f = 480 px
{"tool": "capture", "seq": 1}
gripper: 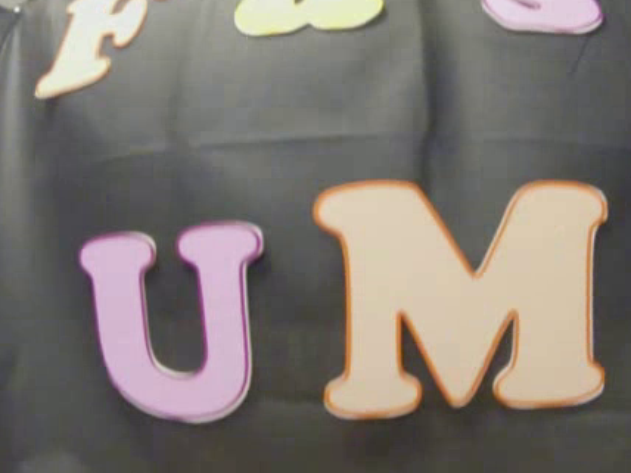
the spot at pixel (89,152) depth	0.722 m
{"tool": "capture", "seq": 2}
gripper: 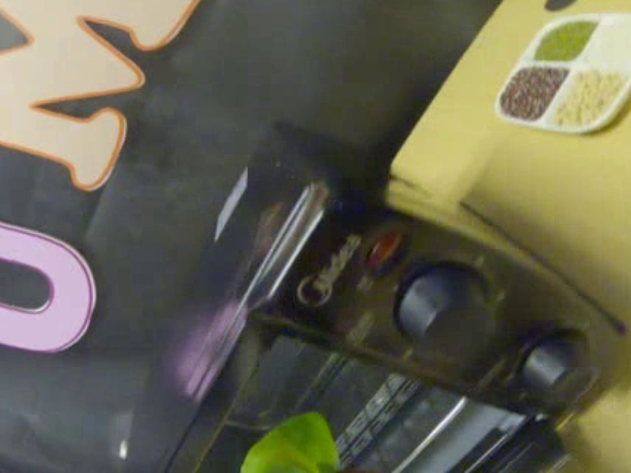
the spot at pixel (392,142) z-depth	0.645 m
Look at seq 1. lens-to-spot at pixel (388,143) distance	0.606 m
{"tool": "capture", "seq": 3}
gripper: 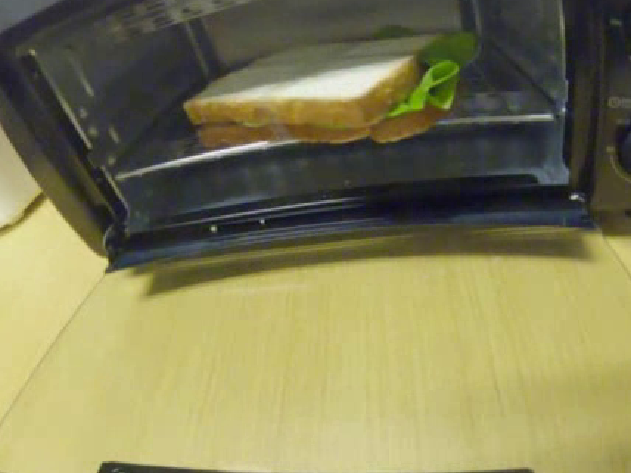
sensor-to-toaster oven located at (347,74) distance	0.189 m
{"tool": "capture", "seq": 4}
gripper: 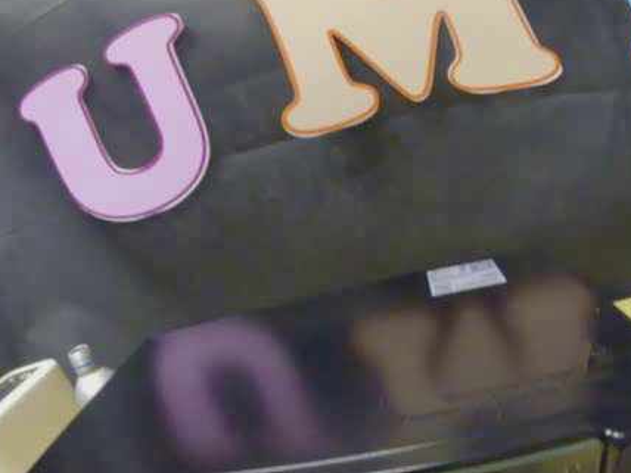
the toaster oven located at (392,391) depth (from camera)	0.184 m
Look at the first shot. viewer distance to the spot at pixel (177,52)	0.726 m
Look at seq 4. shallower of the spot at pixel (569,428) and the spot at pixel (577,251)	the spot at pixel (569,428)
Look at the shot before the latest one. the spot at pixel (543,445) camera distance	0.143 m
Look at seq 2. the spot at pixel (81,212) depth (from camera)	0.621 m
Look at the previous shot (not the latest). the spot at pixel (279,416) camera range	0.181 m
